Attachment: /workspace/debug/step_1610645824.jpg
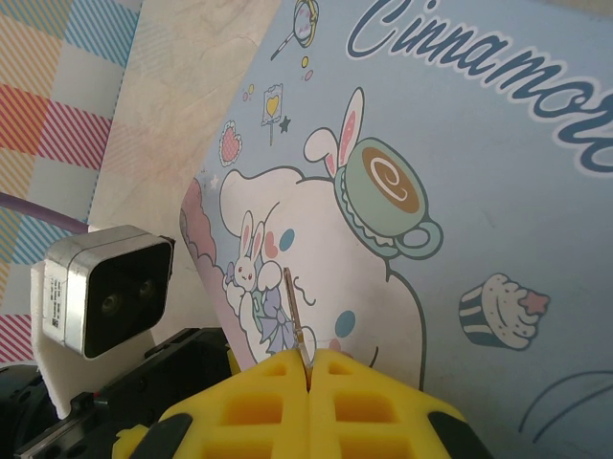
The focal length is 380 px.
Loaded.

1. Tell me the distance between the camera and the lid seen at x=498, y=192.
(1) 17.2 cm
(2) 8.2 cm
(2) 8.2 cm
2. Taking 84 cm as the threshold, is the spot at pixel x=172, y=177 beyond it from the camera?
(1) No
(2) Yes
(1) No
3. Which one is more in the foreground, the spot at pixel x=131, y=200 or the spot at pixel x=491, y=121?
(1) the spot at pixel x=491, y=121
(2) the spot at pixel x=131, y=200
(1) the spot at pixel x=491, y=121
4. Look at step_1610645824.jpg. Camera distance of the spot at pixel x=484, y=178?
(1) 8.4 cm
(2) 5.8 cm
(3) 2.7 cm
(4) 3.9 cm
(1) 8.4 cm
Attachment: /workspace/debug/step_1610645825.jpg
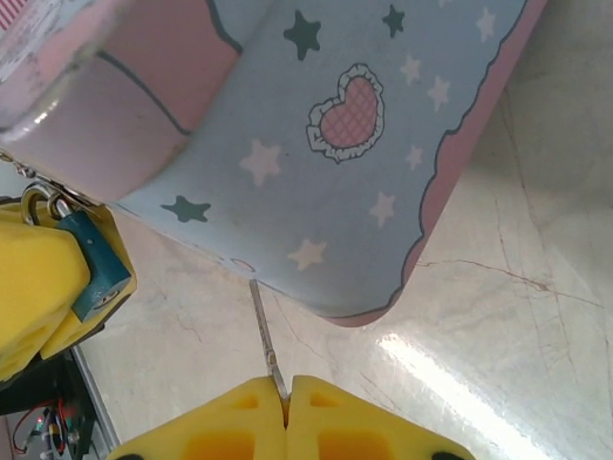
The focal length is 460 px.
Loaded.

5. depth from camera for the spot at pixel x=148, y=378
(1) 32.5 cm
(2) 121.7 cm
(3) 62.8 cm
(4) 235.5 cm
(1) 32.5 cm
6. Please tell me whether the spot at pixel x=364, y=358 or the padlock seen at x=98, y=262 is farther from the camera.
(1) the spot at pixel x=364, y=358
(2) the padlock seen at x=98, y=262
(1) the spot at pixel x=364, y=358
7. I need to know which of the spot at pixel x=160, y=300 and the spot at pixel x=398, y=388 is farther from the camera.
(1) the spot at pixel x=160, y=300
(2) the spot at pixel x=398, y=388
(1) the spot at pixel x=160, y=300
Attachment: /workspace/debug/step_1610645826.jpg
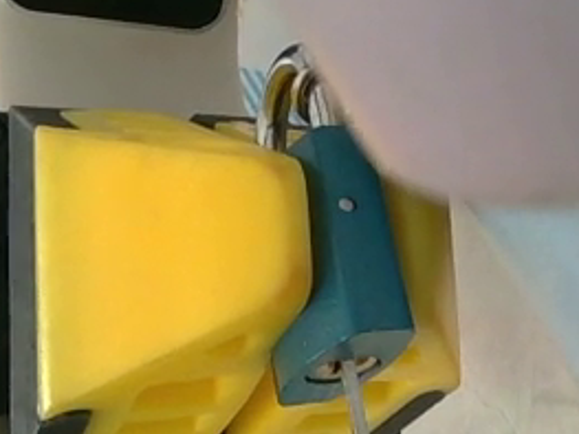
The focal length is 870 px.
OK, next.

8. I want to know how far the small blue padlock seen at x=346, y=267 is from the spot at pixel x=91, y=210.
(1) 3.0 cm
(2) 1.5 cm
(1) 3.0 cm
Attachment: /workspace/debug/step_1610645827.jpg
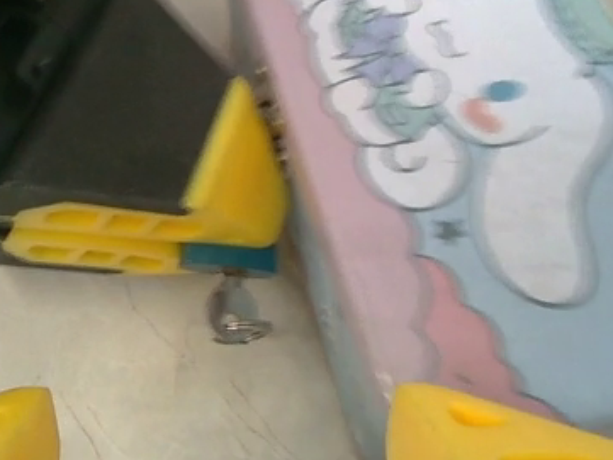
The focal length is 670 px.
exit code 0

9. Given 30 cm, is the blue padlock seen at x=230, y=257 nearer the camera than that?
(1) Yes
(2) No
(1) Yes
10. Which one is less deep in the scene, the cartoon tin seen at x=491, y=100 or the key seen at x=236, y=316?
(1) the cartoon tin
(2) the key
(1) the cartoon tin
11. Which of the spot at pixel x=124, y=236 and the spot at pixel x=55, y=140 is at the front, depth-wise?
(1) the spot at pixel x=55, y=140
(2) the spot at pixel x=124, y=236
(1) the spot at pixel x=55, y=140
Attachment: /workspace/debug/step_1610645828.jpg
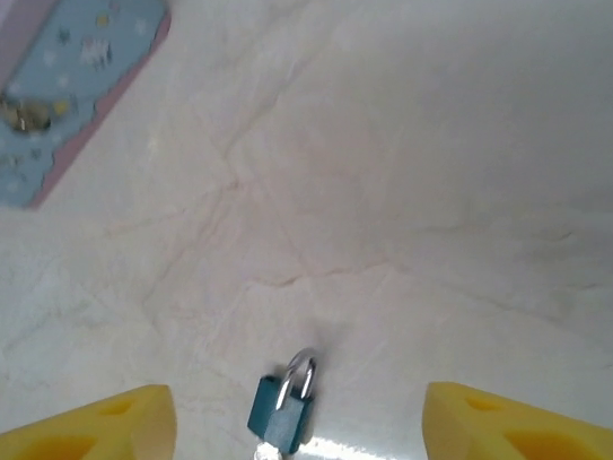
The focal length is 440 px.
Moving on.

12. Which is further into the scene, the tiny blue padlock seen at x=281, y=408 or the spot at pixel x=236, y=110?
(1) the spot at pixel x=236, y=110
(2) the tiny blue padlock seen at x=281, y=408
(1) the spot at pixel x=236, y=110
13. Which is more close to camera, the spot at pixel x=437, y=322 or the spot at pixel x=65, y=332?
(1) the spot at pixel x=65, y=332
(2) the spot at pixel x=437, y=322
(2) the spot at pixel x=437, y=322
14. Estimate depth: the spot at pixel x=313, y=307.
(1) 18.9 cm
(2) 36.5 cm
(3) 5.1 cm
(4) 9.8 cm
(1) 18.9 cm
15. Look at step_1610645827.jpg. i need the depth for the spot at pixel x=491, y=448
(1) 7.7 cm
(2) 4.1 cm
(1) 7.7 cm
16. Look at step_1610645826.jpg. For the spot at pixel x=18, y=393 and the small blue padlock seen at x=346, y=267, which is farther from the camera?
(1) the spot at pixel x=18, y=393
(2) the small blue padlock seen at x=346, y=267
(1) the spot at pixel x=18, y=393
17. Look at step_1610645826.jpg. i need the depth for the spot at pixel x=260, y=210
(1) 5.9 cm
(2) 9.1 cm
(2) 9.1 cm
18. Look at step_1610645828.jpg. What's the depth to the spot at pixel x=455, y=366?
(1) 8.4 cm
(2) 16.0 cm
(2) 16.0 cm
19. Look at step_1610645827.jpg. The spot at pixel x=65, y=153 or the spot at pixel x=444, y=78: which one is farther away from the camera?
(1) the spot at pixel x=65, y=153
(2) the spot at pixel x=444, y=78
(2) the spot at pixel x=444, y=78
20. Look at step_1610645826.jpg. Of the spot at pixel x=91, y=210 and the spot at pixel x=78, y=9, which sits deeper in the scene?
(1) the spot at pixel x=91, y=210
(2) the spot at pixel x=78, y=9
(2) the spot at pixel x=78, y=9
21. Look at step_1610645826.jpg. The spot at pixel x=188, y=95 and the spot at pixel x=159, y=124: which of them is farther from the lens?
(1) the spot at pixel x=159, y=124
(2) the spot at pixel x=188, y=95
(2) the spot at pixel x=188, y=95
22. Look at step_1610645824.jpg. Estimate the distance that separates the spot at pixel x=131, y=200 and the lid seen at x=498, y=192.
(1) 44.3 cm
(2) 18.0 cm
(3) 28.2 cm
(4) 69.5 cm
(1) 44.3 cm
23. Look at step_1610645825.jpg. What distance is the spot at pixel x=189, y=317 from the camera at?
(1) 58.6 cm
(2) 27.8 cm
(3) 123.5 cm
(2) 27.8 cm
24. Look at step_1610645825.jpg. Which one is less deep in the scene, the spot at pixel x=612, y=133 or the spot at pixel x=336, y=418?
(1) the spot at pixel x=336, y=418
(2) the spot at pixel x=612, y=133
(1) the spot at pixel x=336, y=418
